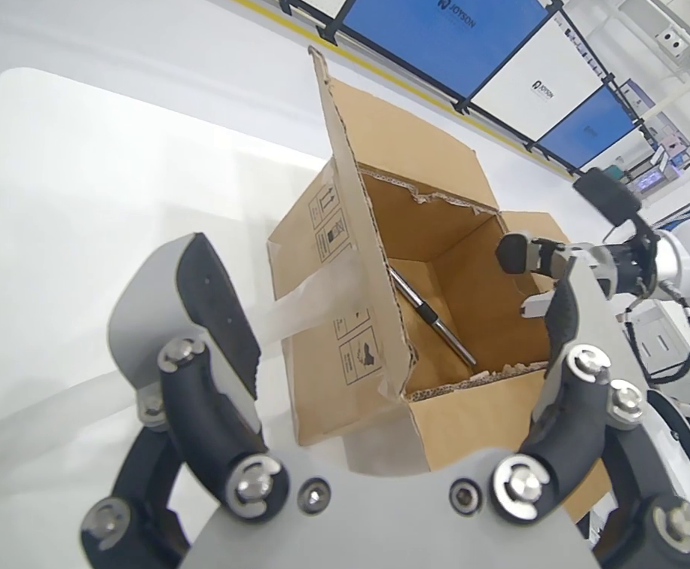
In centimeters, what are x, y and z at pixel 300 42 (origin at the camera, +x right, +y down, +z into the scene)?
(-27.1, -142.0, 199.2)

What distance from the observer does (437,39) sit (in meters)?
2.37

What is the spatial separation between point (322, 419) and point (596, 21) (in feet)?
21.23

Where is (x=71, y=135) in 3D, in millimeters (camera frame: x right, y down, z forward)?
(-289, -157, 386)

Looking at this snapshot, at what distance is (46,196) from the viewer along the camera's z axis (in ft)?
1.14

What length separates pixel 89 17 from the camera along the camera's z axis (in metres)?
1.22

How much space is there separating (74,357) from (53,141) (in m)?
0.23

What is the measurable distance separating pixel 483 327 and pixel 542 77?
334.4cm

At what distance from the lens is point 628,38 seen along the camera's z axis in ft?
13.57

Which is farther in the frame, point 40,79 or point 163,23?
point 163,23

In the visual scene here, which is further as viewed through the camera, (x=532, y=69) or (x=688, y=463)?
(x=532, y=69)

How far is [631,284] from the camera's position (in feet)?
1.13

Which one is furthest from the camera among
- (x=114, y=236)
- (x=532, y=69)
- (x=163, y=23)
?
(x=532, y=69)

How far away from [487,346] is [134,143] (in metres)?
0.54

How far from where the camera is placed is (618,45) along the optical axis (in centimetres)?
422.2

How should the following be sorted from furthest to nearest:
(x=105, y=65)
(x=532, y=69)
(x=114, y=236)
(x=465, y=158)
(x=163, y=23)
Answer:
(x=532, y=69) → (x=163, y=23) → (x=105, y=65) → (x=465, y=158) → (x=114, y=236)

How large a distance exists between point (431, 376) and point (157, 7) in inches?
72.96

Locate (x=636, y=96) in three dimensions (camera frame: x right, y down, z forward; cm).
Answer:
(384.1, -247.0, 399.7)

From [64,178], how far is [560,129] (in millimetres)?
4302

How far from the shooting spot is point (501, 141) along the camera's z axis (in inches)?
126.60

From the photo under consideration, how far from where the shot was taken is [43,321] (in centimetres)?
30.9

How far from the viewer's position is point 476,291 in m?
0.54
